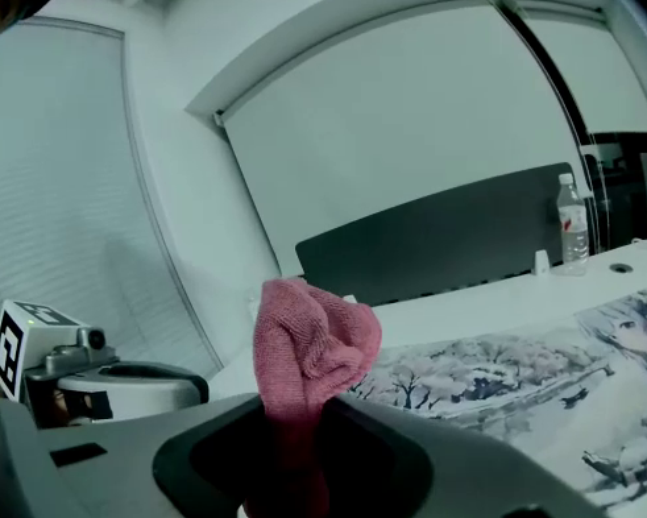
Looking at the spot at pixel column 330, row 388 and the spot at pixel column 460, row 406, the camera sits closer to the spot at pixel column 330, row 388.
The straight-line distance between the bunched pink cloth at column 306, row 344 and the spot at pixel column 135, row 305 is fifty-three centimetres.
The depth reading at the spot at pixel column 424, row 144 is fifty-nine centimetres.
